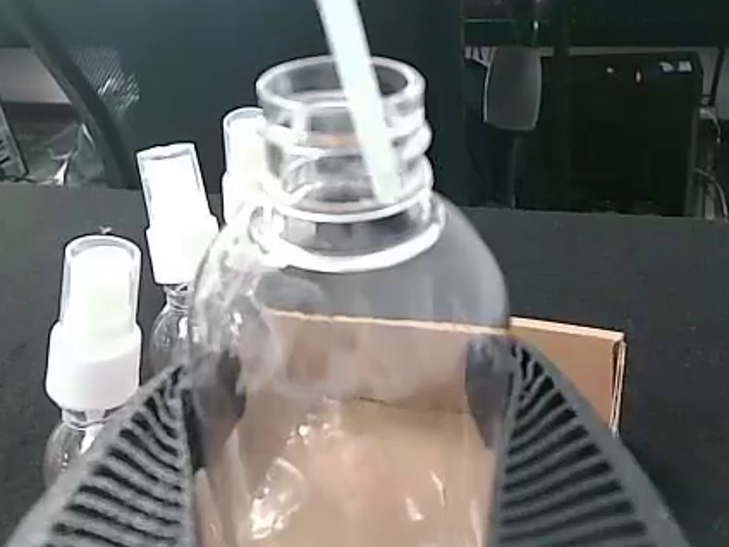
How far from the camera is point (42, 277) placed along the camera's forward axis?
1.632ft

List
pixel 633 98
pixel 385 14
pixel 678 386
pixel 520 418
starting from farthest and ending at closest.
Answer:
1. pixel 633 98
2. pixel 385 14
3. pixel 678 386
4. pixel 520 418

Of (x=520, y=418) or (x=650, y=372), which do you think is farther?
(x=650, y=372)

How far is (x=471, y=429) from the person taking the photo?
0.11 meters

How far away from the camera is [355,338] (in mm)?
106

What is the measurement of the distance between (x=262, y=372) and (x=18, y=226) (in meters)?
0.50

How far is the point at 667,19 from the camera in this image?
1.59 metres

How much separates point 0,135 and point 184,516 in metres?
2.36

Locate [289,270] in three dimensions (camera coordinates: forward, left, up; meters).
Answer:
(0.107, 0.010, 0.000)

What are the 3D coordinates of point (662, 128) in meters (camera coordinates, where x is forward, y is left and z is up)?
(1.631, -0.636, 0.309)

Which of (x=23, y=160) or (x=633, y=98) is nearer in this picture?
(x=633, y=98)

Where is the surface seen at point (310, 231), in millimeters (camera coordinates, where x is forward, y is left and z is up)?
(104, 7, 6)

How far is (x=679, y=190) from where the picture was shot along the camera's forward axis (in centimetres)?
170.6

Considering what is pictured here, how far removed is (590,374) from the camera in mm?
310

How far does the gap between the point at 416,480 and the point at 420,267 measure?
31mm

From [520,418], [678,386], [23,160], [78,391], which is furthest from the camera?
[23,160]

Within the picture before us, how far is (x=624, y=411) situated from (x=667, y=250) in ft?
0.39

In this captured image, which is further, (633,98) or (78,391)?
(633,98)

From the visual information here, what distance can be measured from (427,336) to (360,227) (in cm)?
1.8

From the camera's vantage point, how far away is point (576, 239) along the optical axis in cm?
44.8

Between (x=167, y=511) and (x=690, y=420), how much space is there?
0.29 metres

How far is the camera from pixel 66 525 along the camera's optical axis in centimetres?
9.2

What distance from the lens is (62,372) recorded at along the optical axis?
7.93 inches
